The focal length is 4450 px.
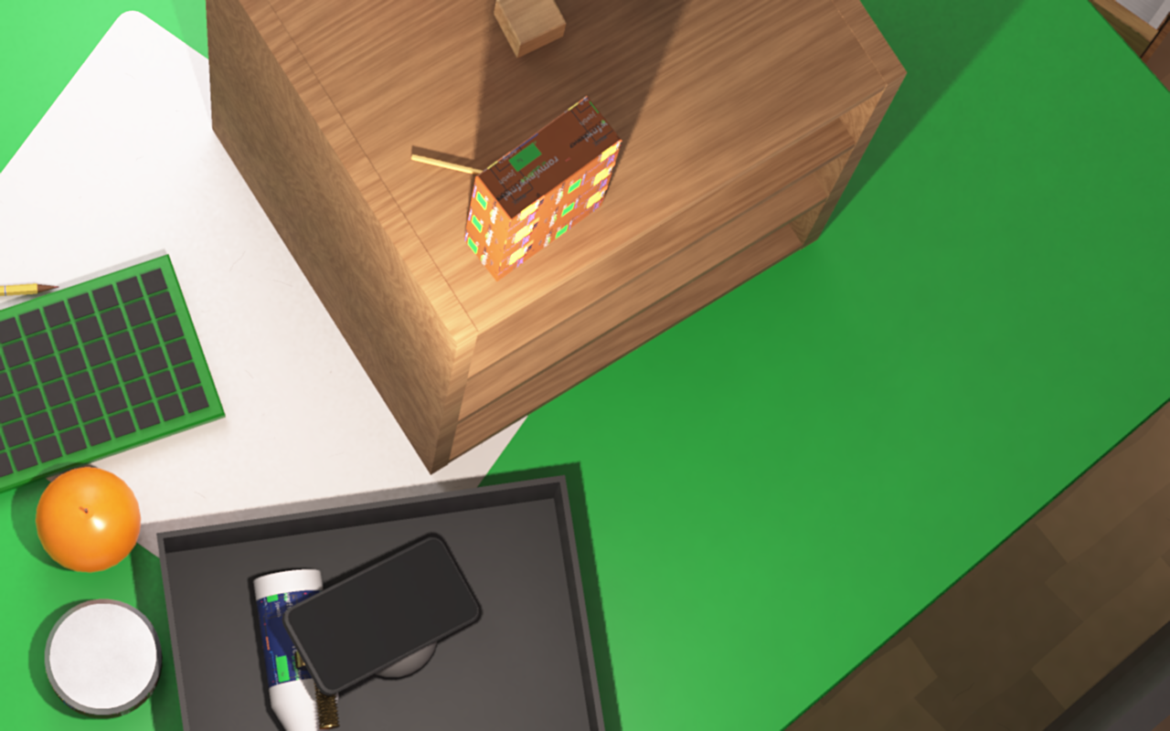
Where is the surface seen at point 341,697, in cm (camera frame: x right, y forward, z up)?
(-17.9, 328.0, -24.5)

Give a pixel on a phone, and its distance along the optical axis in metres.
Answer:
[380, 616], 3.212 metres

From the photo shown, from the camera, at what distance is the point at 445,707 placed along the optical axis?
328.4cm

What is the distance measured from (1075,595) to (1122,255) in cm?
96.0

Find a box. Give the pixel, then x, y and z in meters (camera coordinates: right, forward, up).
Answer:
[541,188], at (-0.026, 2.694, 0.107)

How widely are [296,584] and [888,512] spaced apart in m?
0.450

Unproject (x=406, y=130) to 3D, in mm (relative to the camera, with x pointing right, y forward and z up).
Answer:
(-115, 2873, 152)

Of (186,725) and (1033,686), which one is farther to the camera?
(1033,686)

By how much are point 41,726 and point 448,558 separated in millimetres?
324

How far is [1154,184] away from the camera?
340.5 cm

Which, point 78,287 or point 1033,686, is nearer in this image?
point 78,287

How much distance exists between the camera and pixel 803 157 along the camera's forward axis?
3049mm

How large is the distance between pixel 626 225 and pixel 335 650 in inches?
18.87

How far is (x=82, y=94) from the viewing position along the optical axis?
3360 mm

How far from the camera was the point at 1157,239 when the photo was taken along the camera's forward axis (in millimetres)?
3396

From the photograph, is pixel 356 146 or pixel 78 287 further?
pixel 78 287

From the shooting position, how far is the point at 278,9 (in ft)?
9.457

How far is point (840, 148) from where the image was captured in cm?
305.2

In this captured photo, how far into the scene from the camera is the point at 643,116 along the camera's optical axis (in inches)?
113.60
